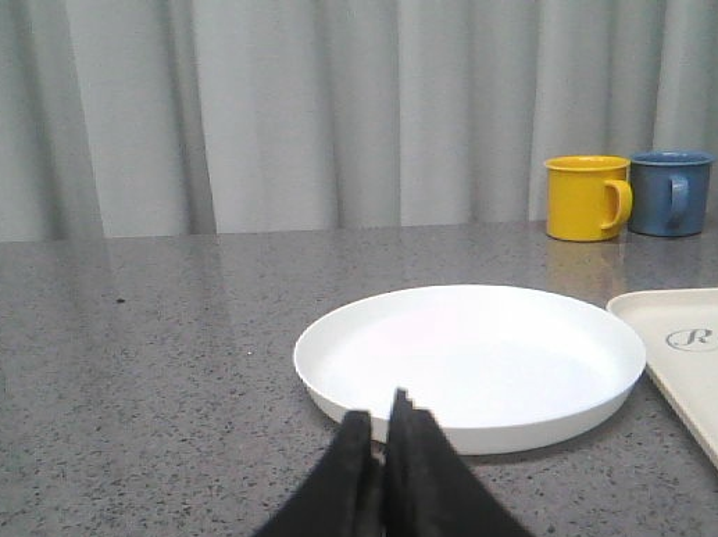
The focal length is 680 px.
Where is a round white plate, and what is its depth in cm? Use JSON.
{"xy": [470, 365], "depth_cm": 38.9}
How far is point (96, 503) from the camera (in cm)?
28.2
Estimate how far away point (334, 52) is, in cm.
67.1
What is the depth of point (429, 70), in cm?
66.5
